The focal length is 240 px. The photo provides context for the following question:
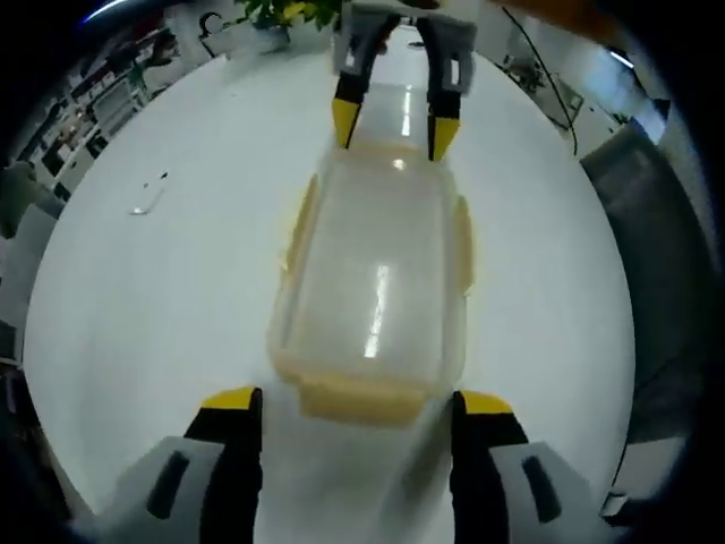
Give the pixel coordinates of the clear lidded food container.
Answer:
(374, 283)

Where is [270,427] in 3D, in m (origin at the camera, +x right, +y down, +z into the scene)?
(-0.051, 0.084, 0.111)

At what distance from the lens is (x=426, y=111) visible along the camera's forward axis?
0.768ft

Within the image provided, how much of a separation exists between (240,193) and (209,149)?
115 mm

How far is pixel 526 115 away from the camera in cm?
27.4

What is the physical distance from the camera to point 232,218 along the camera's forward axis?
0.541 ft

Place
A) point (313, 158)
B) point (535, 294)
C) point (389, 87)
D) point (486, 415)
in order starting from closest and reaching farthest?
point (486, 415), point (535, 294), point (313, 158), point (389, 87)

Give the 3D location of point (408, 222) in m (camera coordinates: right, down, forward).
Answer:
(0.034, -0.040, 0.161)

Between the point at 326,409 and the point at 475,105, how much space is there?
0.410 meters

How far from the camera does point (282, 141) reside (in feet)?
0.664

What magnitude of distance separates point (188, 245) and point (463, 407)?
0.701 feet

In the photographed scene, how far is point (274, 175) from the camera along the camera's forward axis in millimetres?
182

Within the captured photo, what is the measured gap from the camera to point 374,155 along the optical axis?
0.189 meters

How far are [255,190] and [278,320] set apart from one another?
112mm

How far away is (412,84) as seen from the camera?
0.275 metres

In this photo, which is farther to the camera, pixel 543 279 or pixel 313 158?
pixel 313 158

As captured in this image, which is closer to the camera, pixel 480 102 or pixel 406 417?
pixel 406 417

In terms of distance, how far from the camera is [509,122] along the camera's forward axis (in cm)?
24.7
